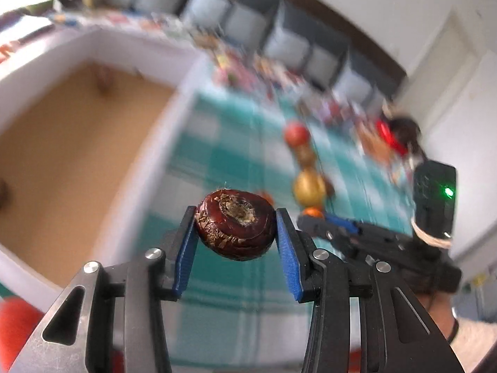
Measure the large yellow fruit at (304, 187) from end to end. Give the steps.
Real size ≈ 6.3 cm
Edge pixels: (292, 187), (326, 187)
Apparent size = 326 - 292 = 34 px
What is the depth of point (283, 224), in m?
0.100
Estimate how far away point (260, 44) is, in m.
1.306
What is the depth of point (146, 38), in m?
0.388
